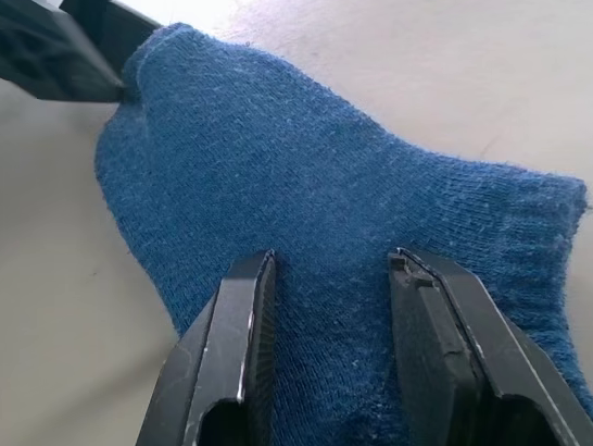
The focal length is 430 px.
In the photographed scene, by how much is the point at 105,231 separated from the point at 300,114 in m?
0.071

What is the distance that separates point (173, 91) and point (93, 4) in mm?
71

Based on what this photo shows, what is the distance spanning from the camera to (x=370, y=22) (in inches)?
7.13

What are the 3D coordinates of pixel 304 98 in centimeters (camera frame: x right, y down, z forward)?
(0.2, -3.6, 12.4)

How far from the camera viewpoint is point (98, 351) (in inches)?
4.33

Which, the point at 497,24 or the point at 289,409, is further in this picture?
the point at 497,24

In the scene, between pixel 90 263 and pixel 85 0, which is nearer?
pixel 90 263

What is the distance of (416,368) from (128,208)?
91 mm

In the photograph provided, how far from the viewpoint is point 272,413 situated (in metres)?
0.086

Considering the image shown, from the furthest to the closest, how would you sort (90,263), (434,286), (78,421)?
(90,263)
(78,421)
(434,286)

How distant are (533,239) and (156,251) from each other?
90mm

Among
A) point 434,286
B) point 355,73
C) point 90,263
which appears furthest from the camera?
point 355,73

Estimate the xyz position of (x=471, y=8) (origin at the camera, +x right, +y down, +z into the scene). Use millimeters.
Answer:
(72, -89, 176)

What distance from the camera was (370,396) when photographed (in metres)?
0.084

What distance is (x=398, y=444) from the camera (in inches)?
3.12

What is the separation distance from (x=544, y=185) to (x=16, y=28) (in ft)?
0.485

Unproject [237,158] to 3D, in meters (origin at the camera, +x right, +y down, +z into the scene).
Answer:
(-0.016, -0.017, 0.116)

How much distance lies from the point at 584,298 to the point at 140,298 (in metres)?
0.111

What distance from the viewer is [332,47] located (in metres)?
0.174

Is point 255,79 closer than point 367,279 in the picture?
No

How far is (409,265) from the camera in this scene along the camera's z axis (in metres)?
0.090

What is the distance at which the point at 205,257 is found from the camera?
4.27 inches

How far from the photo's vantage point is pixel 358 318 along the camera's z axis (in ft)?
0.307
